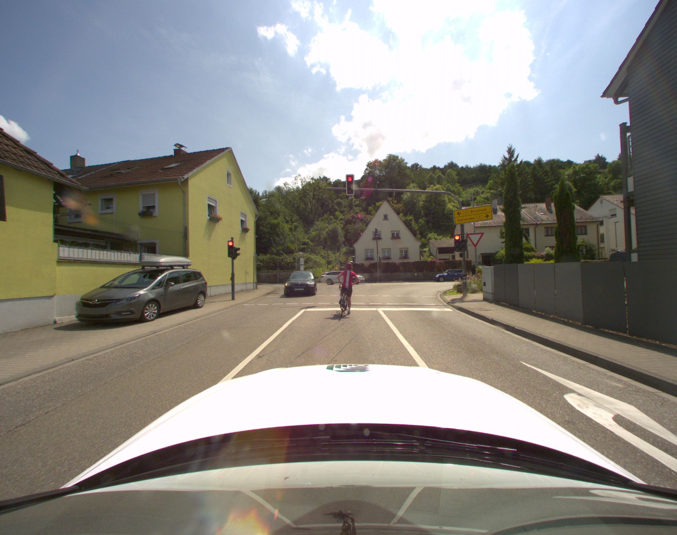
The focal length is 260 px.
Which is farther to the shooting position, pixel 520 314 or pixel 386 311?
pixel 386 311

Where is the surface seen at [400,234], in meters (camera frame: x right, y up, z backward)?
(9.28, 4.81, -38.45)

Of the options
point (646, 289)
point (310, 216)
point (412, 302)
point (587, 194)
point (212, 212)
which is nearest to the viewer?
point (646, 289)

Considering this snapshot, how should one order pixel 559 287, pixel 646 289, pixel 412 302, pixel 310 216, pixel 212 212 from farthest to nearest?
pixel 310 216 > pixel 212 212 > pixel 412 302 > pixel 559 287 > pixel 646 289

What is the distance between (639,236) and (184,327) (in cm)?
1352

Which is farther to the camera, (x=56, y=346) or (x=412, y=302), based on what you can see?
(x=412, y=302)

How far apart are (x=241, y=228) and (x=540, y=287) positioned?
1785 centimetres

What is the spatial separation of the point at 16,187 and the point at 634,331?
14464 millimetres

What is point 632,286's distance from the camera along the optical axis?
4802 millimetres

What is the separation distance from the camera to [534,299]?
7605 millimetres

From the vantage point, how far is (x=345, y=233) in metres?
69.0

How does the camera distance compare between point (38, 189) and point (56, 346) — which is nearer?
point (56, 346)

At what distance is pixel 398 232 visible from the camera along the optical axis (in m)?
38.7

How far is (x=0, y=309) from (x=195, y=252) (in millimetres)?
7678

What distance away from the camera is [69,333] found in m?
6.68

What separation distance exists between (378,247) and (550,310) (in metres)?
26.0

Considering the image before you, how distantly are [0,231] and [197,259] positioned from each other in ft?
25.1

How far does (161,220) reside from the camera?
45.5ft

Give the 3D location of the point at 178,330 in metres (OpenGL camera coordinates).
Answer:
(-4.30, -1.66, -7.08)

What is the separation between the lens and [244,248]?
19619 millimetres

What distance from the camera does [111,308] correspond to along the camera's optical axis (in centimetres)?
734

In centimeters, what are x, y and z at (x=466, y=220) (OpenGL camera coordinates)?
(645, 233, -1290)

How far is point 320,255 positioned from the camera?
52.1 meters
